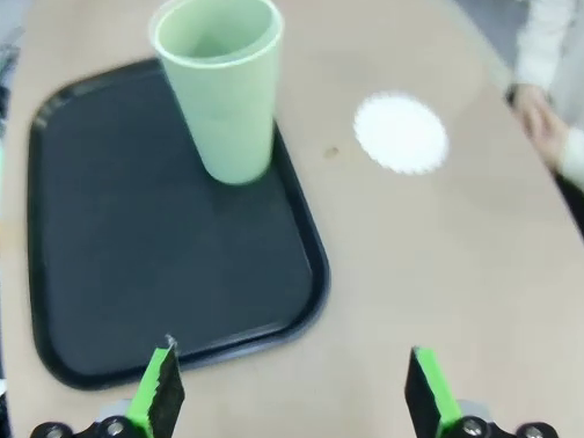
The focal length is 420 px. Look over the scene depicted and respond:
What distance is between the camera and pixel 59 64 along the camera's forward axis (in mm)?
466

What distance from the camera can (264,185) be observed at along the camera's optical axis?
387 millimetres

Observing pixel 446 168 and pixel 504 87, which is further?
pixel 504 87

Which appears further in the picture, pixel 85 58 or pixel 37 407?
pixel 85 58

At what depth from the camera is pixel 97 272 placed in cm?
34.5

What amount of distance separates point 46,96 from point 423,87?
1.484 ft

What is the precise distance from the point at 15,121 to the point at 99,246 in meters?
0.227

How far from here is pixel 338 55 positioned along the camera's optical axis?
0.472 meters

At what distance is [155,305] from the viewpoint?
0.334m

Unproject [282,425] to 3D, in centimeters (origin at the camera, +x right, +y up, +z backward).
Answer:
(-0.7, -16.0, -29.7)

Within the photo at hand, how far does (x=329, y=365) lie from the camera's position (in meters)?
0.320

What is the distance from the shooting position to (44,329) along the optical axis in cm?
31.2

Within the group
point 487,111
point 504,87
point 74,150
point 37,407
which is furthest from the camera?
point 504,87

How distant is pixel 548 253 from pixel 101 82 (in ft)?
1.723

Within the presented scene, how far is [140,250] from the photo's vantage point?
356 mm

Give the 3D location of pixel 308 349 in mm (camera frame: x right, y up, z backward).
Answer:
(14, -105, -326)

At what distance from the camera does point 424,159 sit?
412 mm

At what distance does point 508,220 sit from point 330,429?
264 millimetres

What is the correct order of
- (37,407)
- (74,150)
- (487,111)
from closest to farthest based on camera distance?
1. (37,407)
2. (74,150)
3. (487,111)

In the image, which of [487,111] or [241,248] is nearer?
[241,248]

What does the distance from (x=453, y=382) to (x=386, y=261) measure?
122mm

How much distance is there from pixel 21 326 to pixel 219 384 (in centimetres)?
19.4

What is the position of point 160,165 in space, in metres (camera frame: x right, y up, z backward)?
(-0.129, 0.054, -0.395)
